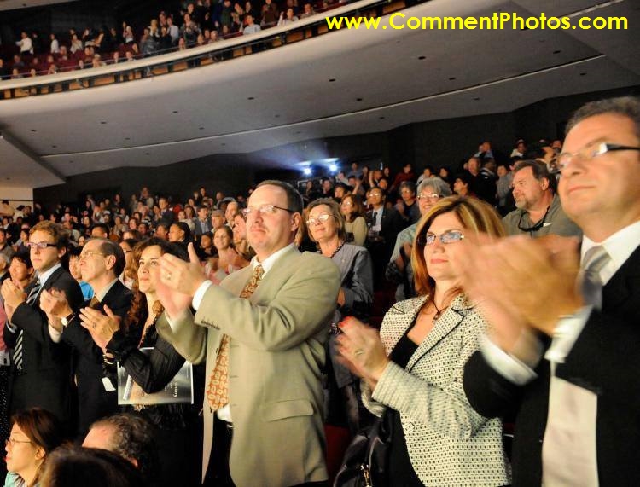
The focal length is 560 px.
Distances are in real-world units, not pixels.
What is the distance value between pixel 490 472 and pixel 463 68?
8.55 m

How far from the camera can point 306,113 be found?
11219mm

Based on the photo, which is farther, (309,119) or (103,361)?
(309,119)

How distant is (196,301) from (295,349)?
1.01 ft

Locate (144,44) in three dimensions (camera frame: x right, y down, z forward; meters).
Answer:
(-3.37, -3.83, 10.80)

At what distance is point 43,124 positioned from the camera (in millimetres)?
11516

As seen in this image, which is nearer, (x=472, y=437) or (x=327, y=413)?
(x=472, y=437)

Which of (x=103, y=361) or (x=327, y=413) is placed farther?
(x=327, y=413)

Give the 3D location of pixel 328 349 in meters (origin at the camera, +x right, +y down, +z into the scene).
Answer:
(0.04, 0.49, 2.59)

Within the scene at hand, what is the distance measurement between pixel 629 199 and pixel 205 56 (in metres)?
9.78

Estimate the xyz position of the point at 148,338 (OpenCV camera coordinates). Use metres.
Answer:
(-0.64, 0.35, 2.09)

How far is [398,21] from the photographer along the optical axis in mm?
7598

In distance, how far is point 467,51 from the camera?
8.17 m

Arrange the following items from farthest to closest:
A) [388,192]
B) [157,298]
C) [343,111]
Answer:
[343,111] > [388,192] > [157,298]

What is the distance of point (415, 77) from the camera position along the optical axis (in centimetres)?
923

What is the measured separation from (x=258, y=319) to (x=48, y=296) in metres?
1.23

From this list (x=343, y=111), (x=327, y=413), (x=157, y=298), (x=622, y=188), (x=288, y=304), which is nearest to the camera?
(x=622, y=188)

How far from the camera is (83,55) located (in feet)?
39.5

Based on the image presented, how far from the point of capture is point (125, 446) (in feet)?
4.59

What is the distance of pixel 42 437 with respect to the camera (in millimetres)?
1839

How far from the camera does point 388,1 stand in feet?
25.6

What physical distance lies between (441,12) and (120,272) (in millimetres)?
6090

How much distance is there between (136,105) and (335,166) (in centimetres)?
443
